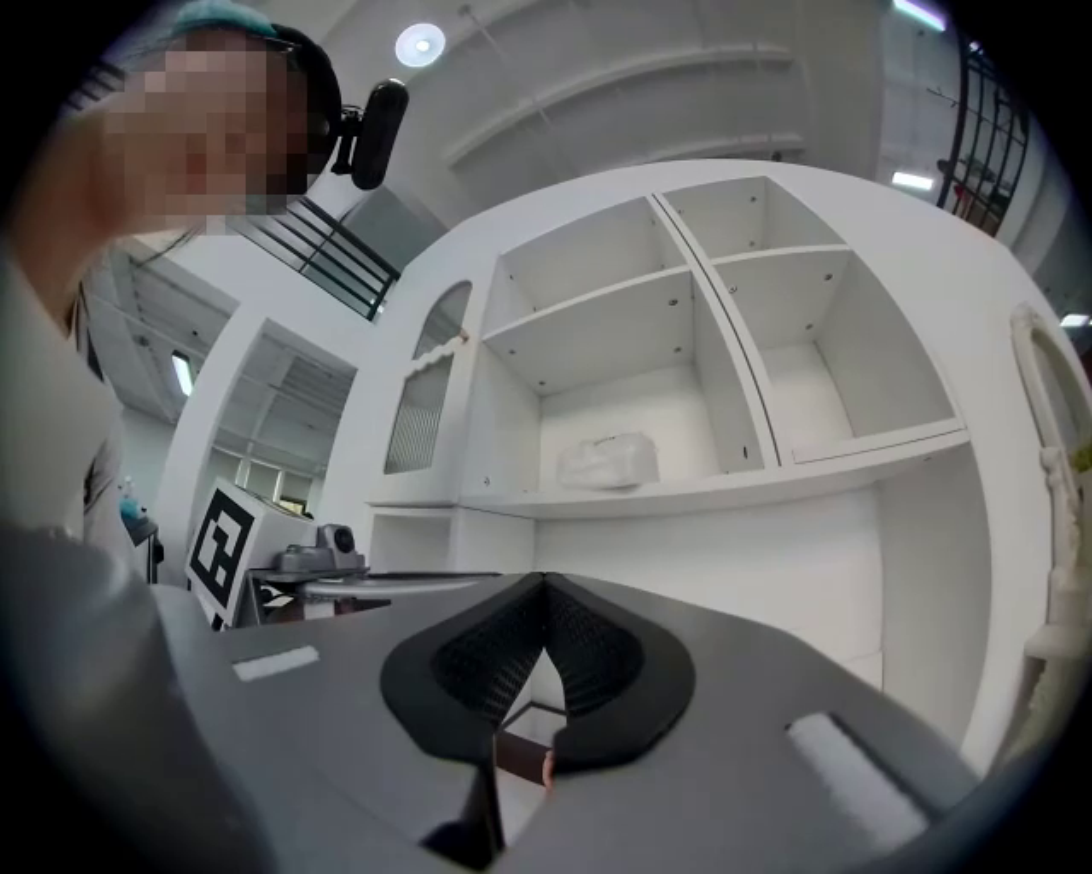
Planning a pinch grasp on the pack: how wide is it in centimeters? I'd put it at 5.4 cm.
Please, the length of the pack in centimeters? It's about 11.5 cm long.
